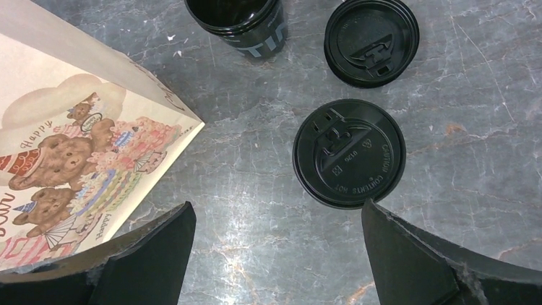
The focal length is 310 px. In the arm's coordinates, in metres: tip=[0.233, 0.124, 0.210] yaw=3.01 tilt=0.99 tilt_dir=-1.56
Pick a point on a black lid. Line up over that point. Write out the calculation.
Black lid: at (349, 147)
Going straight down, the gripper lands at: (319, 204)
Offset right in the image ≈ 0.034 m
Offset up in the image ≈ 0.045 m
Image right, in the arm's axes = (cos(yaw), sin(yaw)) = (cos(3.01), sin(3.01)) = (-0.991, 0.131)
Image up, in the arm's axes = (-sin(yaw), cos(yaw)) = (-0.131, -0.991)
Move = offset right × image right + offset up × image up = 0.034 × (-0.991, 0.131) + 0.045 × (-0.131, -0.991) = (-0.040, -0.040) m
New position = tip + move = (0.233, 0.124) + (-0.040, -0.040) = (0.193, 0.084) m
Length of the move = √((-0.040)² + (-0.040)²) = 0.057 m
Already lined up (within 0.02 m)? 0.057 ≥ 0.02, so no
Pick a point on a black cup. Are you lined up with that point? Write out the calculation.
Black cup: at (254, 16)
Going straight down, the gripper lands at: (319, 204)
Offset right in the image ≈ -0.041 m
Offset up in the image ≈ 0.158 m
Image right, in the arm's axes = (cos(yaw), sin(yaw)) = (cos(3.01), sin(3.01)) = (-0.991, 0.131)
Image up, in the arm's axes = (-sin(yaw), cos(yaw)) = (-0.131, -0.991)
Move = offset right × image right + offset up × image up = -0.041 × (-0.991, 0.131) + 0.158 × (-0.131, -0.991) = (0.020, -0.162) m
New position = tip + move = (0.233, 0.124) + (0.020, -0.162) = (0.253, -0.038) m
Length of the move = √(0.020² + (-0.162)²) = 0.163 m
Lined up (within 0.02 m)? 0.163 ≥ 0.02, so no
